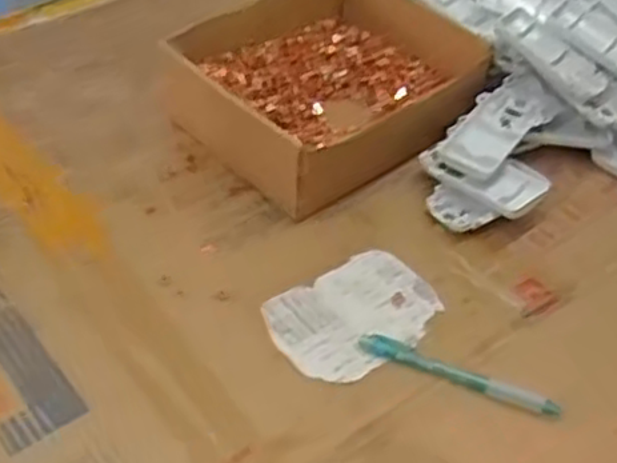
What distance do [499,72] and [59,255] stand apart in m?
0.37

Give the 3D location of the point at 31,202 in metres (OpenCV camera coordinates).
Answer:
(-0.203, -0.021, 0.612)

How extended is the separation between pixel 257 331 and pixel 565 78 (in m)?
0.31

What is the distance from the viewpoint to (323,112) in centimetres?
69.9

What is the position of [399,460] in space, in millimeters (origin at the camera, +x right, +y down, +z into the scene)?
(53, 135, 489)

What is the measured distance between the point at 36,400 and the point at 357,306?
0.21 meters

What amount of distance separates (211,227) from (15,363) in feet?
0.55

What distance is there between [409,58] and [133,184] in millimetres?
261

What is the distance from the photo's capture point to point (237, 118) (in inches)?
23.90

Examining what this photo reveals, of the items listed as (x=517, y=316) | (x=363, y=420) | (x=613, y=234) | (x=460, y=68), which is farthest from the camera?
(x=460, y=68)

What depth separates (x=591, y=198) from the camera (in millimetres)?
655

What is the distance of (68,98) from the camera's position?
69.7 centimetres

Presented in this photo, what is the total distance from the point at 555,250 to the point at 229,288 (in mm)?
242

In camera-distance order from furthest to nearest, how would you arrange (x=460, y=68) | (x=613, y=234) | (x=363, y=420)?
(x=460, y=68)
(x=613, y=234)
(x=363, y=420)

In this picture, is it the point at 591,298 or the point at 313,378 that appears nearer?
the point at 313,378

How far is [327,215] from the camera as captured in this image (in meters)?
0.63

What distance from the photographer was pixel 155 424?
0.49 metres

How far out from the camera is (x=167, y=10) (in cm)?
78.6

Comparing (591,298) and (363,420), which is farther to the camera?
(591,298)

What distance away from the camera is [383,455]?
492 millimetres

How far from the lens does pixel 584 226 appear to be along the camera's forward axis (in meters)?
0.64

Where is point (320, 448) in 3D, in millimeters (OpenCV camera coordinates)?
(7, 129, 495)

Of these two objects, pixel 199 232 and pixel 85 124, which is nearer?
pixel 199 232
